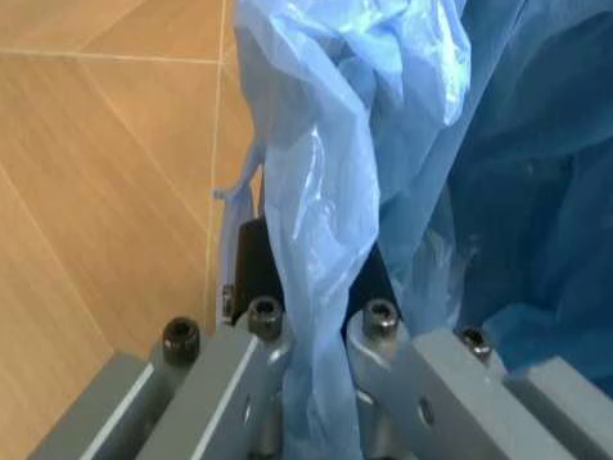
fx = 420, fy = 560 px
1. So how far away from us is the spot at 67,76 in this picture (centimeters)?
52.1 centimeters.
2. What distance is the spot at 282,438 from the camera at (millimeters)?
101 millimeters.
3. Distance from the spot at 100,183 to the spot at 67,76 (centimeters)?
14.1 centimeters.
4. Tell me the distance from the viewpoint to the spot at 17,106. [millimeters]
492 millimeters.
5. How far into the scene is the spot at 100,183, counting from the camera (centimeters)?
47.6 centimeters.
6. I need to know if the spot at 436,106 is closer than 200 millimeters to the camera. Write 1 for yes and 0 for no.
1
